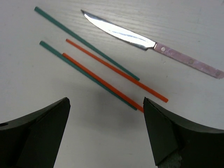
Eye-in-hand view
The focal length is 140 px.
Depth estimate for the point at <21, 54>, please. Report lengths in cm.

Somewhere near 22 cm.

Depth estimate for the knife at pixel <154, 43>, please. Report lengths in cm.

Somewhere near 21 cm.

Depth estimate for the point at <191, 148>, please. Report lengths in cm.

Somewhere near 6 cm.

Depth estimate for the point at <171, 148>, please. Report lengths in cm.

Somewhere near 8 cm.

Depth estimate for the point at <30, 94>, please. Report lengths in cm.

Somewhere near 24 cm.

